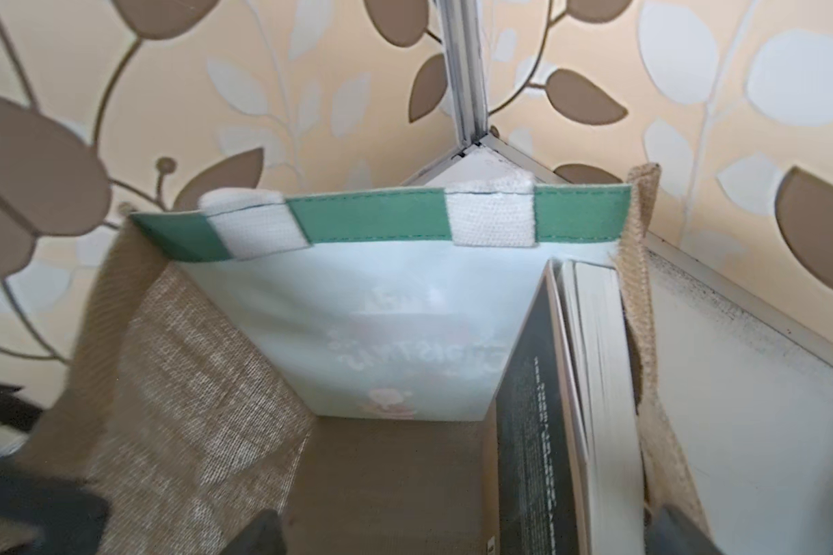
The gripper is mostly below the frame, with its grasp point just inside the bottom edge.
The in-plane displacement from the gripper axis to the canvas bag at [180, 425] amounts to 153 mm left and 92 mm down.
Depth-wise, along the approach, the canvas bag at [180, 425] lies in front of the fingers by 127 mm.
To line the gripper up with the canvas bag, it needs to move 153 mm left.
